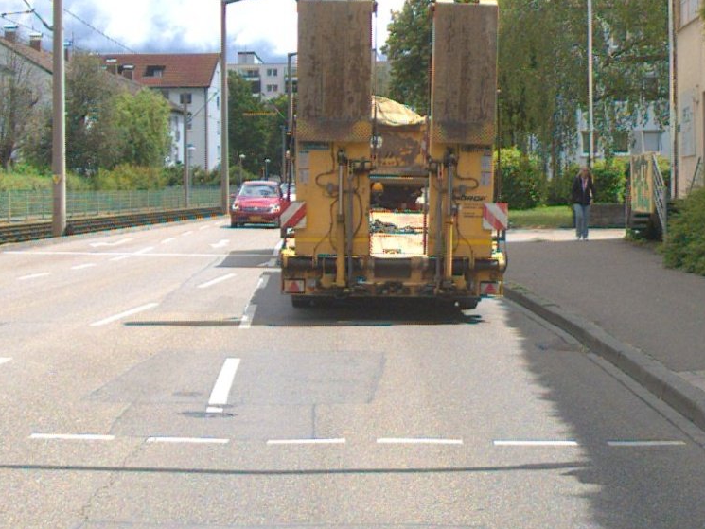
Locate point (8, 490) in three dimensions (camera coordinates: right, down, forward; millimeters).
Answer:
(-1764, 1106, 8063)

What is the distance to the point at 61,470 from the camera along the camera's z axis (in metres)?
8.47

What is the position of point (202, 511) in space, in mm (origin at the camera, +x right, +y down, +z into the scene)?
(-720, 1129, 7480)

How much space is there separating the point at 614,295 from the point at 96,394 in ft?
31.1

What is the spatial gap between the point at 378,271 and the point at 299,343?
1880 mm

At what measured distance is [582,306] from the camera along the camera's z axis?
60.3 ft

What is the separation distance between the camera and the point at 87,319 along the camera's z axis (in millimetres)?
17945

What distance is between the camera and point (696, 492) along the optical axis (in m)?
7.96

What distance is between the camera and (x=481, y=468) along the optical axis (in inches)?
334

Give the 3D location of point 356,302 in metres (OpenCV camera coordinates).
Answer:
(0.04, 0.40, 16.85)

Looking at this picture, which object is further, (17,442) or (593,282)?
(593,282)

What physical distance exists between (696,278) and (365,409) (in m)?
12.1

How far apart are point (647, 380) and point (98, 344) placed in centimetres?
563

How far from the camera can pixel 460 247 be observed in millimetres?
16765

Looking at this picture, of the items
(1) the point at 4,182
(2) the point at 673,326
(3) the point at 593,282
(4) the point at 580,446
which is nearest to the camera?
(4) the point at 580,446

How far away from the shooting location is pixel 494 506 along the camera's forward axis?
7.59 meters

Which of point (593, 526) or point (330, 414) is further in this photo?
point (330, 414)

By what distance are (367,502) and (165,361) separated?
622 centimetres

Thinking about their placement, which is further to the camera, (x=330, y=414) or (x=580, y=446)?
(x=330, y=414)

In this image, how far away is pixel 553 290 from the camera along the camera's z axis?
2095cm

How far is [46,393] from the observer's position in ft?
37.9

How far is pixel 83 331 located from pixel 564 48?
112 feet

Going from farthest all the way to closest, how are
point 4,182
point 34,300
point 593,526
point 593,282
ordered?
point 4,182 → point 593,282 → point 34,300 → point 593,526
